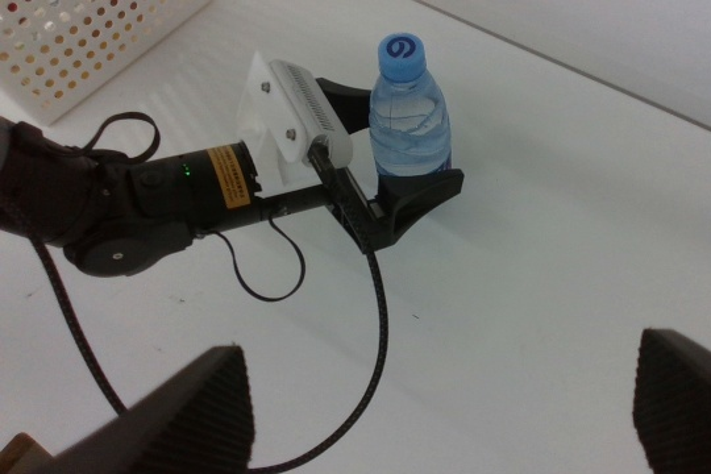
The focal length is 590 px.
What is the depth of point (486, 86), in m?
0.592
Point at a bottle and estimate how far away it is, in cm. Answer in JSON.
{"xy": [411, 125], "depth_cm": 44.7}
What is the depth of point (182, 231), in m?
0.361
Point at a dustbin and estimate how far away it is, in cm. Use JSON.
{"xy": [91, 38], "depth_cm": 58.8}
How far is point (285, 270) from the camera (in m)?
0.498
